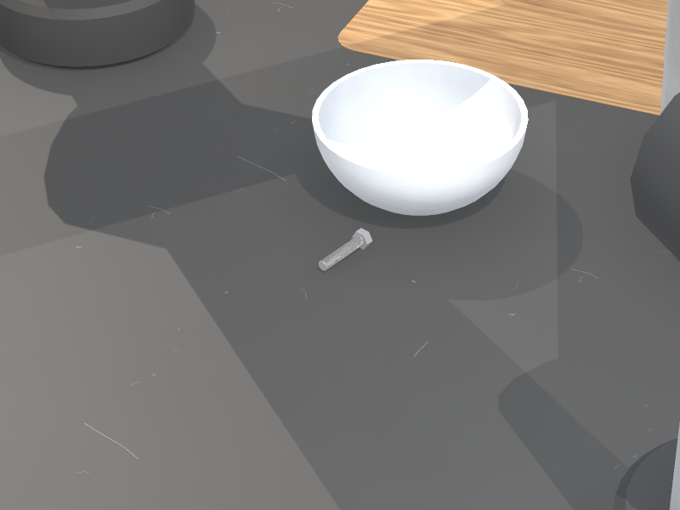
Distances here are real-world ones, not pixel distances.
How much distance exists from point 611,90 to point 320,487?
31.6 centimetres

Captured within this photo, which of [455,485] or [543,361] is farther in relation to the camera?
[543,361]

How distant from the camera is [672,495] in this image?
0.652m

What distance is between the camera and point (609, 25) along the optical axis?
0.998 m

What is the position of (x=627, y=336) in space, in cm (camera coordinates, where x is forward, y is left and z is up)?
(79.1, -12.0, -3.4)

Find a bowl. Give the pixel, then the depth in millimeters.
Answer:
(419,133), 901 millimeters

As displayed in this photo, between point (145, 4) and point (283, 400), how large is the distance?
0.282 m

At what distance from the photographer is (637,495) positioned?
665 millimetres

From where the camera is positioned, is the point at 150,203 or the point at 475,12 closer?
the point at 150,203

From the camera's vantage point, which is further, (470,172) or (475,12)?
(475,12)

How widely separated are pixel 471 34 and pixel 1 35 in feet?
0.799

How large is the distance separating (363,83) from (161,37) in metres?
0.137

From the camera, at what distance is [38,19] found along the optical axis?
955 millimetres

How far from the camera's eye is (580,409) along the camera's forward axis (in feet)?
2.475

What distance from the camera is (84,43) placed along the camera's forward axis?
37.76 inches

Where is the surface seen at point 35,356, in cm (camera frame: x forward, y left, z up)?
(78.7, 12.6, -4.2)

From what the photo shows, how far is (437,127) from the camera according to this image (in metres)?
0.900

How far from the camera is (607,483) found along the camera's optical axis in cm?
72.0
